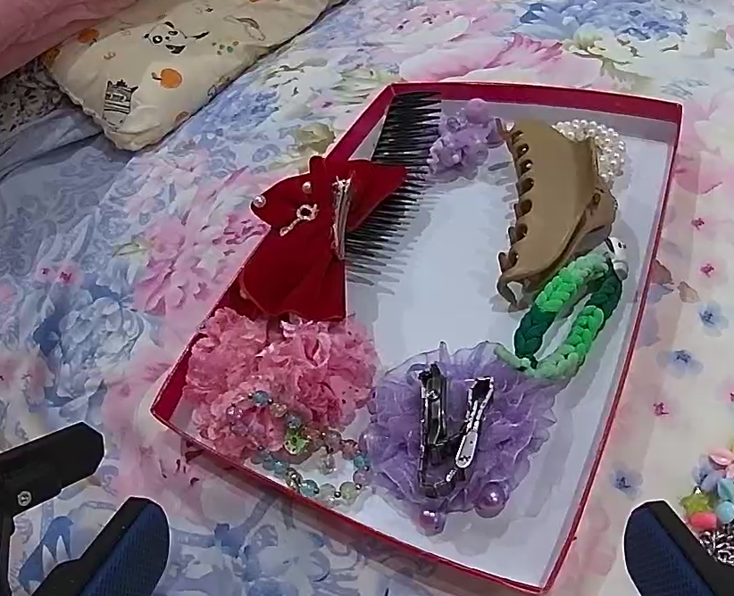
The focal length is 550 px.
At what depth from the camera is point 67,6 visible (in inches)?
18.50

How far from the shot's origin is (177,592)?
0.24 meters

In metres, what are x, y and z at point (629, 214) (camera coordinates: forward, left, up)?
(0.277, -0.144, 0.048)

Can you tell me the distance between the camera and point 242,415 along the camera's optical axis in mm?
252

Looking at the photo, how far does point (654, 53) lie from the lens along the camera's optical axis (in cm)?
36.0

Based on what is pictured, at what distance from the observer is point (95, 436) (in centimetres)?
16.4

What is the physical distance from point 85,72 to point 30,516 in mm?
480

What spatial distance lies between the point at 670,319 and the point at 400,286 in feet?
0.47

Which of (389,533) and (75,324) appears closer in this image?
(389,533)

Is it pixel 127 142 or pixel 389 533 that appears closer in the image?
pixel 389 533

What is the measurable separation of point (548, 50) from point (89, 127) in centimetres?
50.8

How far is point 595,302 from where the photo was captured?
0.24m

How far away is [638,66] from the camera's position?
0.36 metres

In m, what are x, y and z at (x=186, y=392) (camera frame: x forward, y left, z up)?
(0.266, 0.092, -0.047)

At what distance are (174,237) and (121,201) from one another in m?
0.11

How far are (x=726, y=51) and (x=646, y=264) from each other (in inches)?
9.73

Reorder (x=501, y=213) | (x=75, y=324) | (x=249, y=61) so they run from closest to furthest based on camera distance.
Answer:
(x=501, y=213), (x=75, y=324), (x=249, y=61)

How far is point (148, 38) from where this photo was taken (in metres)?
0.55

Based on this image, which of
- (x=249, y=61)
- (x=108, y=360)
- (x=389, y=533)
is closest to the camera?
(x=389, y=533)

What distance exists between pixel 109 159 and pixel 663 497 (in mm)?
601

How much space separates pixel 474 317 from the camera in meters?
0.27

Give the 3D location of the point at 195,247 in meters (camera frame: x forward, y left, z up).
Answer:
(0.386, 0.125, 0.038)

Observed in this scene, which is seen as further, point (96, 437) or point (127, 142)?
point (127, 142)
